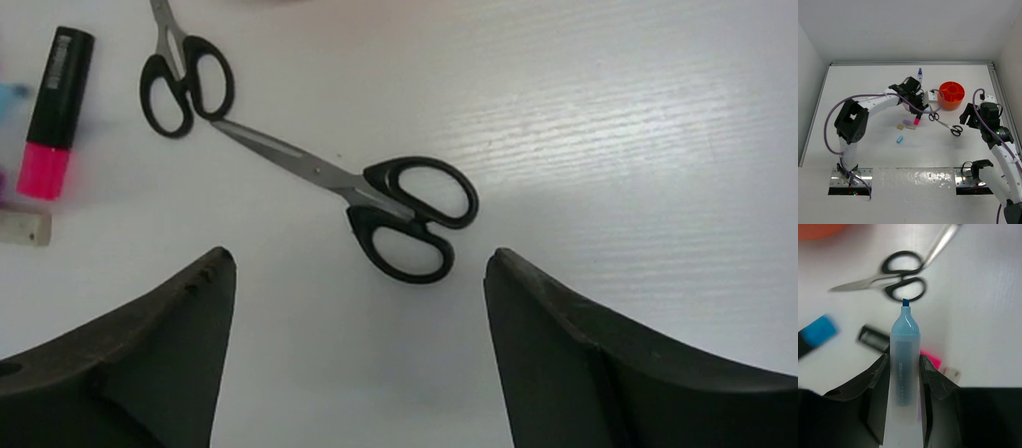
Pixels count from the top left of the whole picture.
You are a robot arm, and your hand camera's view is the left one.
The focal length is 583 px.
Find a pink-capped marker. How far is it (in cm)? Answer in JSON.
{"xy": [50, 114], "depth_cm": 34.3}
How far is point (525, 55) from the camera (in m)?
0.289
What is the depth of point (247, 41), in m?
0.326
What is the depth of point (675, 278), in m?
0.271
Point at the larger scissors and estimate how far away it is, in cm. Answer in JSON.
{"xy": [402, 208], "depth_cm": 29.8}
